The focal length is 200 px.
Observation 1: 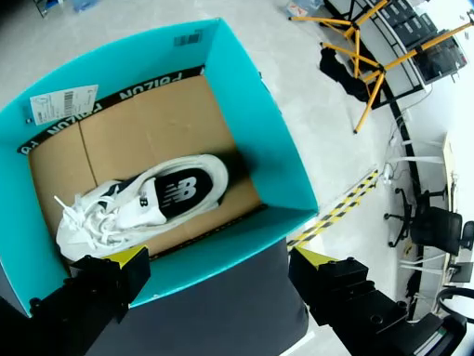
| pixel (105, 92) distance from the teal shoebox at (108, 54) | 86 mm |
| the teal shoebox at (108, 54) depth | 170 mm |
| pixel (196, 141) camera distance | 327 mm |
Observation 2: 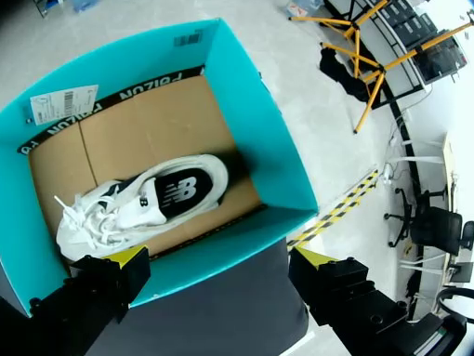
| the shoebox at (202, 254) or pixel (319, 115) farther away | Pixel (319, 115) |
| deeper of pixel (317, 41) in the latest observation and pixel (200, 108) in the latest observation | Pixel (317, 41) in the latest observation |
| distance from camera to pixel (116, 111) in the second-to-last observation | 289 mm |
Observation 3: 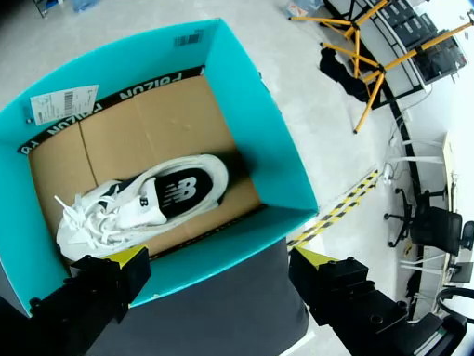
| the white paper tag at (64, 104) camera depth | 194 mm |
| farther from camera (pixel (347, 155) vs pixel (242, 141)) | Pixel (347, 155) |
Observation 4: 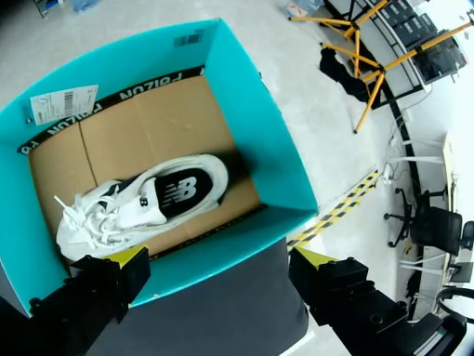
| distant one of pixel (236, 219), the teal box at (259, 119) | Pixel (236, 219) |
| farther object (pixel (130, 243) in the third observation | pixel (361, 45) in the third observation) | Pixel (361, 45) in the third observation |
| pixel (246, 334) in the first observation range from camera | 330 mm |
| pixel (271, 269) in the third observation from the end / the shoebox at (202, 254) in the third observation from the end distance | 191 mm |
